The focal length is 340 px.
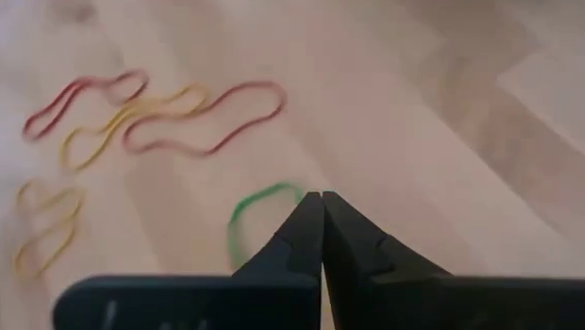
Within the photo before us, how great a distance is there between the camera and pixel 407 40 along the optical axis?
0.267 meters

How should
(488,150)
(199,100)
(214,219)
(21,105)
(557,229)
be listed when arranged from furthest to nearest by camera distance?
(21,105) > (199,100) > (214,219) > (488,150) > (557,229)

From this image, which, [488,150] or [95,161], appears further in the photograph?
[95,161]

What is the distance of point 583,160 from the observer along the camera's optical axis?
21.1 cm

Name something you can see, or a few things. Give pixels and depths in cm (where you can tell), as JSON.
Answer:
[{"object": "yellow figure-eight", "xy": [47, 221], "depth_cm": 29.0}, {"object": "green band", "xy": [259, 216]}]

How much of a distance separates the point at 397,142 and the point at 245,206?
12.1 cm

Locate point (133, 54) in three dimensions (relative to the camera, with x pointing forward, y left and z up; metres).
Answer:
(0.332, 0.160, 0.111)

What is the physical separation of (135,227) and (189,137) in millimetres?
85

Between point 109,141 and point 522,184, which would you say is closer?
point 522,184

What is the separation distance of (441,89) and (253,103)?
0.147 metres

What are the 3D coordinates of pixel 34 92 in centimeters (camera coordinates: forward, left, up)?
(34.8, 27.4, 7.7)

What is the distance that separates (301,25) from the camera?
0.972 feet

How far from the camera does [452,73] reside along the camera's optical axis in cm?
25.0

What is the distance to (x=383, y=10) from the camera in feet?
0.924

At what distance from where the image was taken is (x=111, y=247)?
0.267 m

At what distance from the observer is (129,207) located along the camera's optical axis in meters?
0.275

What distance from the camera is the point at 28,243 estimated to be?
288 mm

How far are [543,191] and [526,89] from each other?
74 mm
